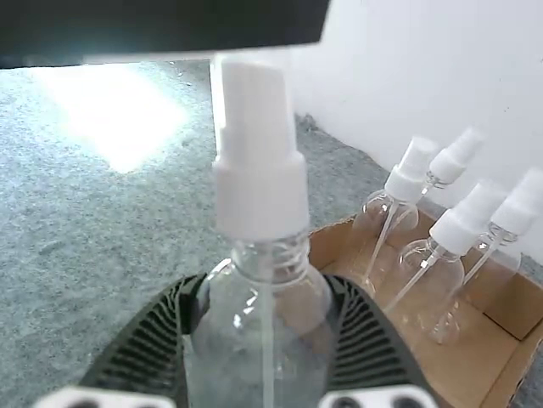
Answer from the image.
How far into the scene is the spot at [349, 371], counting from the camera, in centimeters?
8.8 cm
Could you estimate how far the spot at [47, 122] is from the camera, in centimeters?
41.1 cm
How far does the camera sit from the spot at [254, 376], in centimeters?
11.0 cm
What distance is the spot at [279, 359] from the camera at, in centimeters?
10.9 cm
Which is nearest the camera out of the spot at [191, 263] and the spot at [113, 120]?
the spot at [191, 263]
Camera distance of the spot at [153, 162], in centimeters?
39.3 cm
